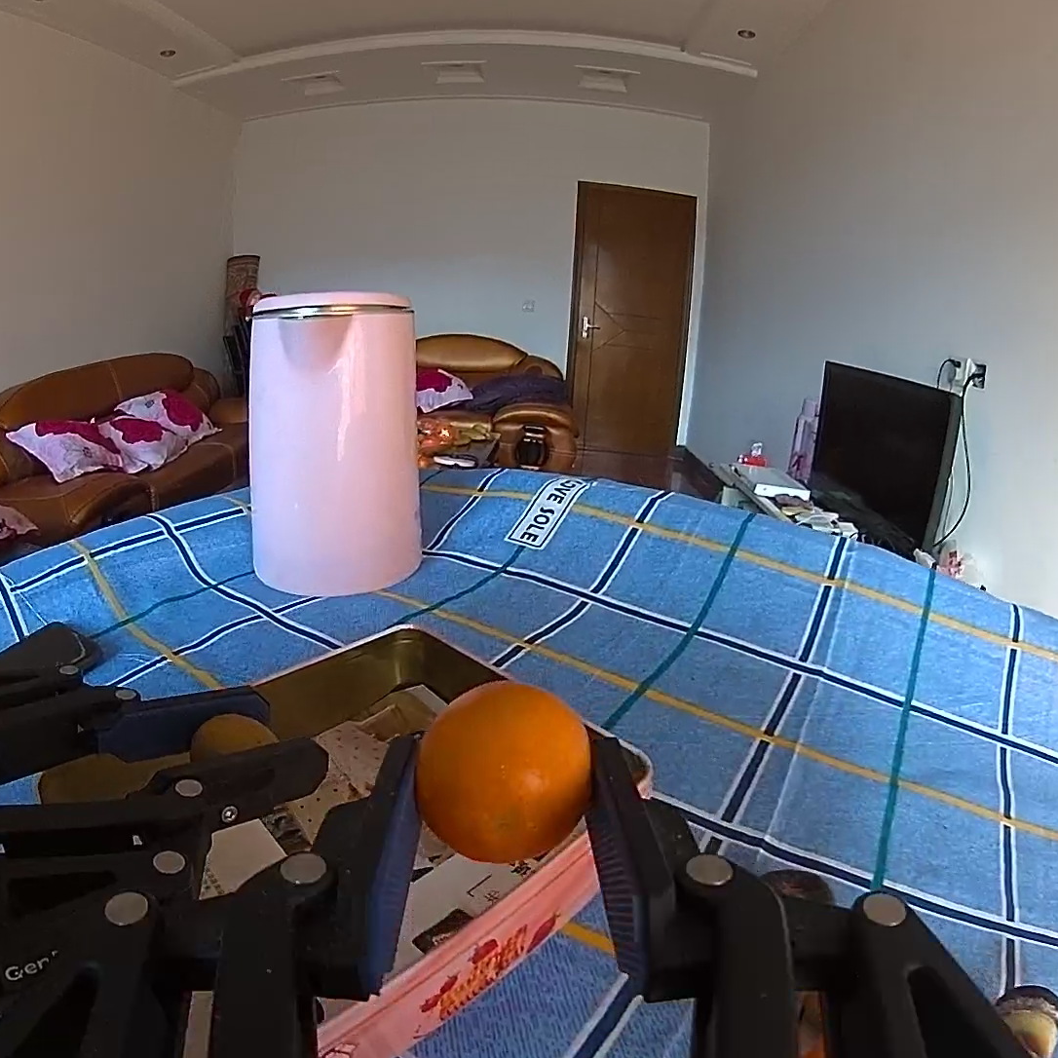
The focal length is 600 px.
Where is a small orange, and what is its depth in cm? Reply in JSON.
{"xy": [505, 757], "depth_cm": 10.5}
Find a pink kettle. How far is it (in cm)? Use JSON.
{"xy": [332, 361], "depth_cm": 36.0}
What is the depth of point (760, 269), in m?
2.73
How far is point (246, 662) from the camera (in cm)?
33.1
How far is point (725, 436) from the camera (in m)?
3.45
